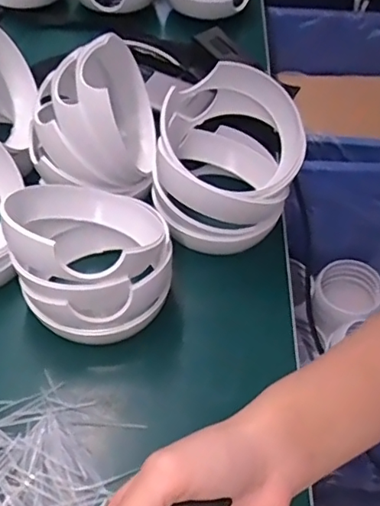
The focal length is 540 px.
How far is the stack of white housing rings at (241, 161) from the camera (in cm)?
46.4
